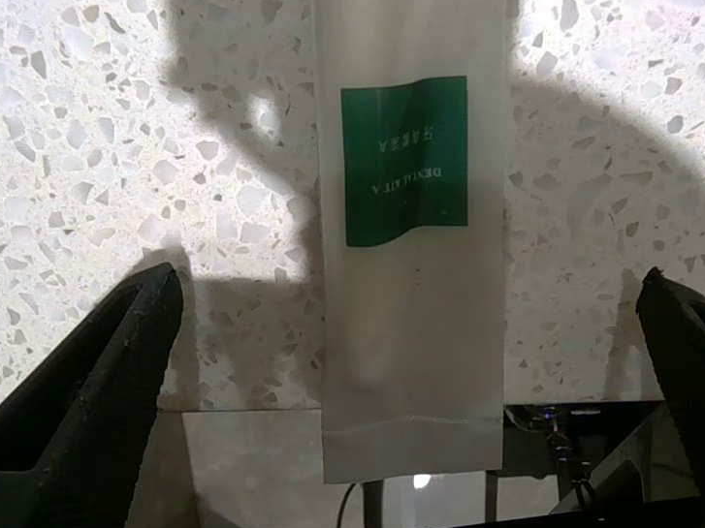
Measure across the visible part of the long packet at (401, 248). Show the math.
Real span ~ 3.8 cm
Edge pixels: (323, 248), (505, 248)
Span in pixels = 505 - 323 = 182 px
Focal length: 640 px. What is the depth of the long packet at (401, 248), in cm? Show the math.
Depth = focal length * real span / span in pixels = 640 * 3.8 / 182 = 13.4 cm
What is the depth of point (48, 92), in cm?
12.2
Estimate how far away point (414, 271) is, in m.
0.135
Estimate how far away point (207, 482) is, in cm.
119.6
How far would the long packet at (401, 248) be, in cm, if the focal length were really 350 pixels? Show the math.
Depth = focal length * real span / span in pixels = 350 * 3.8 / 182 = 7.3 cm
